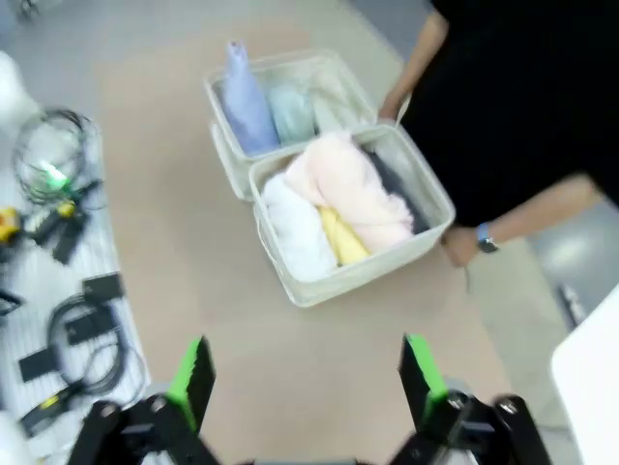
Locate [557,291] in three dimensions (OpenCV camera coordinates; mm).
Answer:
(1397, 286, 1628)

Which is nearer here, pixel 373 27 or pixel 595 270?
pixel 595 270

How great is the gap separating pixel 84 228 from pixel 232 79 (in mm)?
541

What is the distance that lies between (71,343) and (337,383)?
0.60 metres

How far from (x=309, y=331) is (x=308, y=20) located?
2.43m

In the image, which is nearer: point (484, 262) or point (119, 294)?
point (119, 294)

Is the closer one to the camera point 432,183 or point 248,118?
point 432,183

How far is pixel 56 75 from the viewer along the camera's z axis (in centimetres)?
196.9

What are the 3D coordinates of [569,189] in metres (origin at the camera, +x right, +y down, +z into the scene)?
(0.422, -0.083, 0.459)

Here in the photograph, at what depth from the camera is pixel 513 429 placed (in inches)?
2.86

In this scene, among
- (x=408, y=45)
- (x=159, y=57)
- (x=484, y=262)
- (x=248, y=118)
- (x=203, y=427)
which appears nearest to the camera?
(x=203, y=427)

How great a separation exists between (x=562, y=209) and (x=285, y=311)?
1.675 feet

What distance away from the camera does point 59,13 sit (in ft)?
7.64

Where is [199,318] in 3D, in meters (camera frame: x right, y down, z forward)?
(-0.191, 0.135, 0.581)

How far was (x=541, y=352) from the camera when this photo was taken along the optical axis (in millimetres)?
1491

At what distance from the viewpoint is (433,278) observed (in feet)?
2.09

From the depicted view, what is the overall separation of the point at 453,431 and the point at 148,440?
0.281 feet

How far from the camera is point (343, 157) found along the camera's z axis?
54.2 cm

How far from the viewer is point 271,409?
530 mm

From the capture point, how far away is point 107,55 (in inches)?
80.45

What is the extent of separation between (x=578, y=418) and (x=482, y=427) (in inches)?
31.07

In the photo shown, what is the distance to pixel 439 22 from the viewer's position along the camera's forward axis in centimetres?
52.4

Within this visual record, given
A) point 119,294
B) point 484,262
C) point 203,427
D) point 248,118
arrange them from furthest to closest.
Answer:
point 484,262
point 119,294
point 248,118
point 203,427
